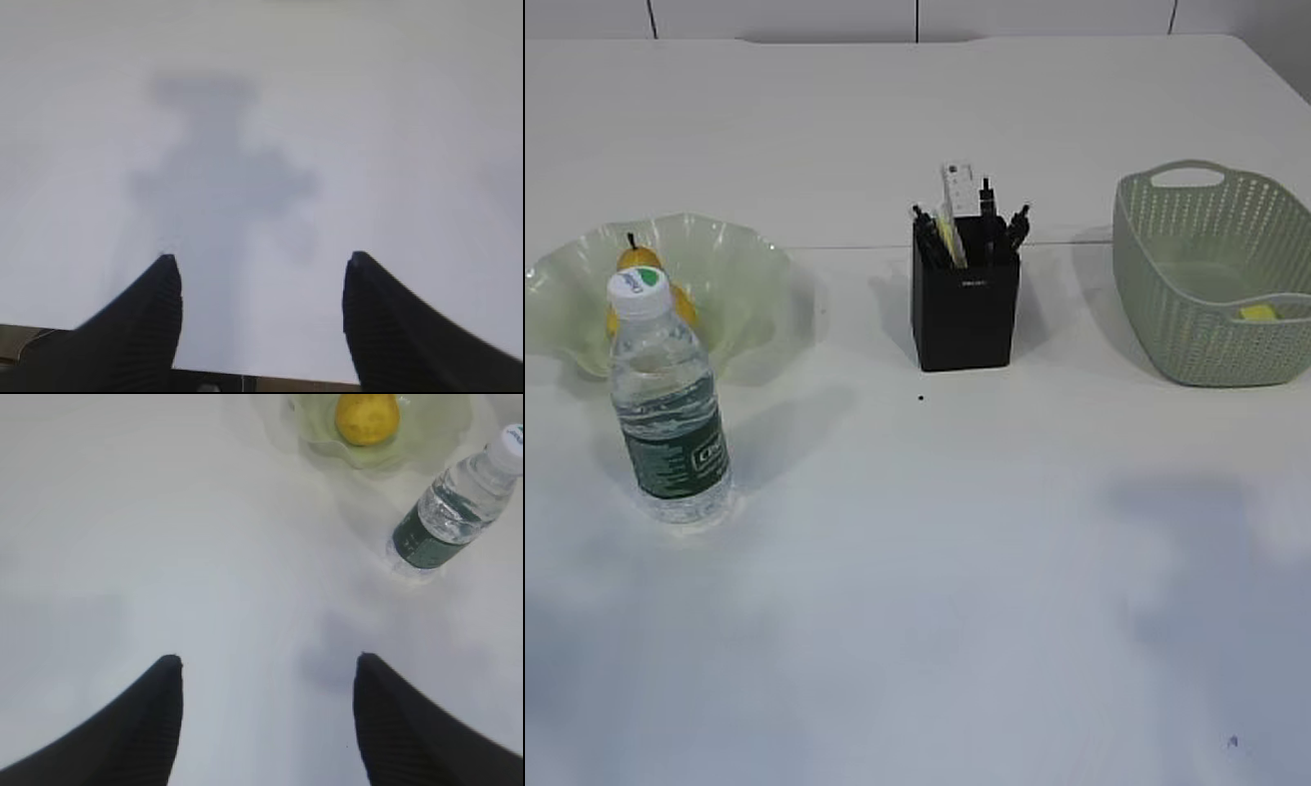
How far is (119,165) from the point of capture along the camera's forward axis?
0.39 meters

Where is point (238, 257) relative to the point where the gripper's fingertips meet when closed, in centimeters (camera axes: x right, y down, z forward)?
(-2.2, 4.6, 24.9)

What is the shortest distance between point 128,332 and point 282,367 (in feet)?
1.01

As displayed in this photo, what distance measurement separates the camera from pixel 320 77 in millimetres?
401

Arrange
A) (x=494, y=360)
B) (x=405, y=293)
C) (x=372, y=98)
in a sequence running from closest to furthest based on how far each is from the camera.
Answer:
(x=494, y=360) < (x=405, y=293) < (x=372, y=98)

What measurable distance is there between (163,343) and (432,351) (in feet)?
0.21

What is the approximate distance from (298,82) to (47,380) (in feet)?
1.21

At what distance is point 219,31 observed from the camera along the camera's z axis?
1.353ft

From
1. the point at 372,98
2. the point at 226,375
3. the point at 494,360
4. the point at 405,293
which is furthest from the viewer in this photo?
the point at 372,98

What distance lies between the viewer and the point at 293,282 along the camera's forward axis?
36.5cm

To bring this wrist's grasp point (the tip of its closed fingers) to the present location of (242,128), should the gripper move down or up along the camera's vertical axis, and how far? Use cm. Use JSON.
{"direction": "up", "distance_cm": 7.8}

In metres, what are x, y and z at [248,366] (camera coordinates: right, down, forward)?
(-0.013, 0.162, 0.353)

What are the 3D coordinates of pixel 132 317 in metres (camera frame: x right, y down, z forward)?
(-0.027, 0.028, 0.083)

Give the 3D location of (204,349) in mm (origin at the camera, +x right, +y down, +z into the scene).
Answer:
(-51, 149, 356)

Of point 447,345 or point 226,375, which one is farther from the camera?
point 226,375

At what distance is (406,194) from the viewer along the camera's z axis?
14.89 inches

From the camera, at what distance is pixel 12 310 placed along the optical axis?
14.39 inches

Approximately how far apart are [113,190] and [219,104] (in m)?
0.13

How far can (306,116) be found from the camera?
39.4cm

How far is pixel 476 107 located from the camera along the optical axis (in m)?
0.39

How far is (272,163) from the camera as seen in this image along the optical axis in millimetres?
386

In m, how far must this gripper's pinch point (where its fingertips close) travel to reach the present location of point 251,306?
0.26

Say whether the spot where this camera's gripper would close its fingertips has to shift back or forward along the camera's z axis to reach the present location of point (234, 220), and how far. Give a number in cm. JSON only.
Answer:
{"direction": "forward", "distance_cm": 25.5}

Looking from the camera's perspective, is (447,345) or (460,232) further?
(460,232)

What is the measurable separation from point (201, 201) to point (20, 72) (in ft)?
0.75

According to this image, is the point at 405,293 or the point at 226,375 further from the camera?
the point at 226,375

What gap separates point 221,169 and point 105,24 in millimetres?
196
